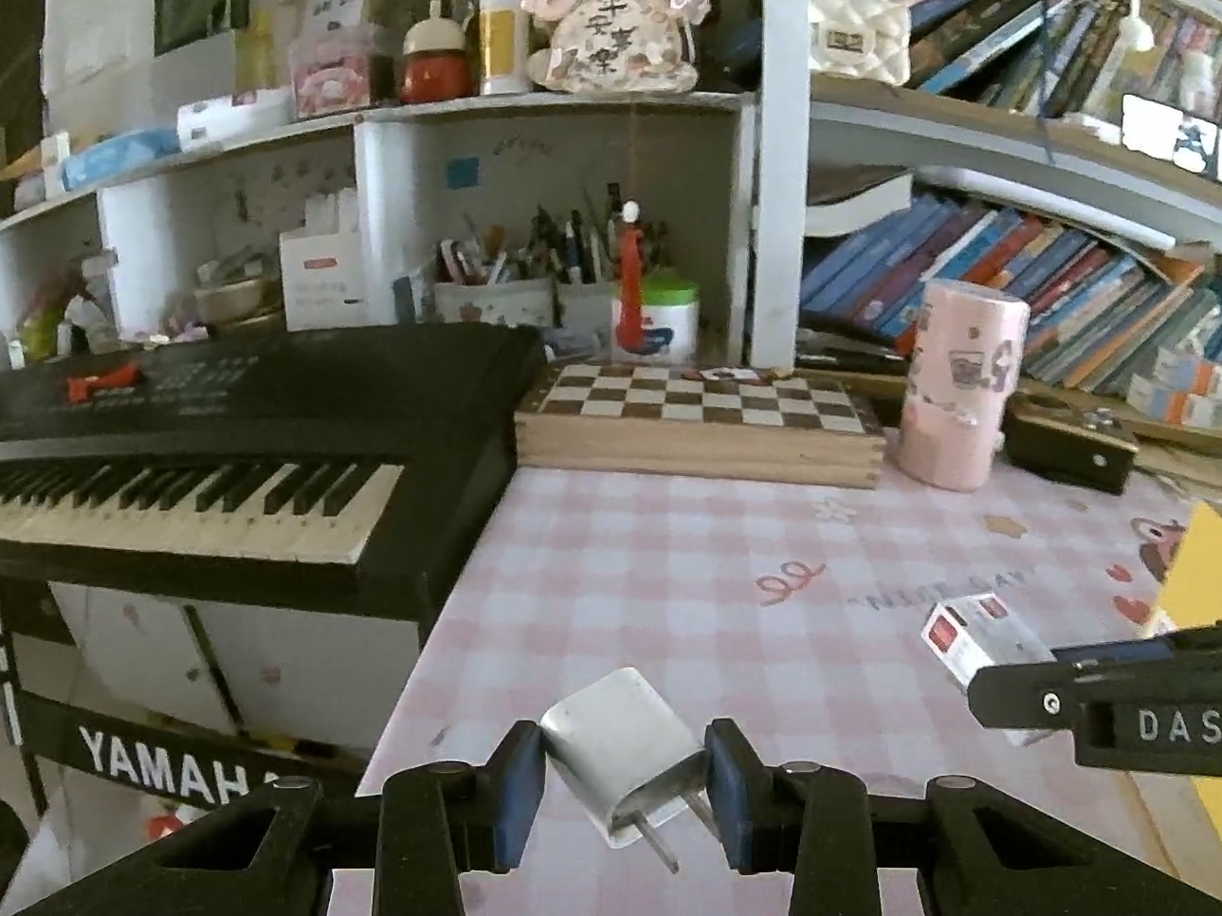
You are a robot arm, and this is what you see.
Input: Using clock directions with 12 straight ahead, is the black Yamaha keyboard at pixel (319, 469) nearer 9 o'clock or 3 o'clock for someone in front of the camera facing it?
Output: 3 o'clock.
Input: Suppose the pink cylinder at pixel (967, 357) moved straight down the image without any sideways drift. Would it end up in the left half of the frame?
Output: No.
